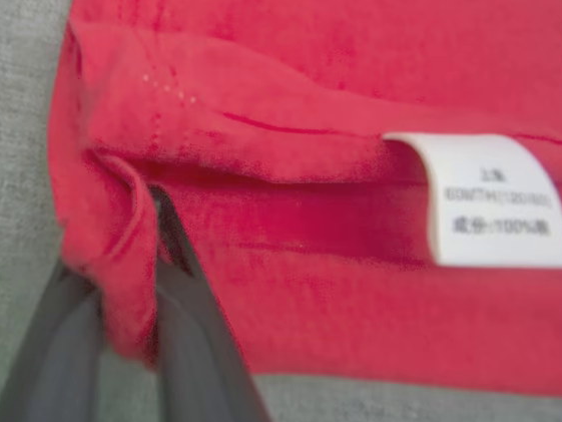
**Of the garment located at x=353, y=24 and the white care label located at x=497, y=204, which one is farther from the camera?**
The garment is deeper.

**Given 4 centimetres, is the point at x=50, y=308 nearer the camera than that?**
no

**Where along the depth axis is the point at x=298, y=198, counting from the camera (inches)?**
The depth is 4.4 inches.

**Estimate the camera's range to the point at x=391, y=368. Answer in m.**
The camera is 0.120 metres from the point at x=391, y=368.

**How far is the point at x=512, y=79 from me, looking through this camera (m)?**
The point at x=512, y=79 sits about 0.149 metres away.

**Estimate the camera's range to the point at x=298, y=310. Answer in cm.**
I'd estimate 10.9 centimetres.

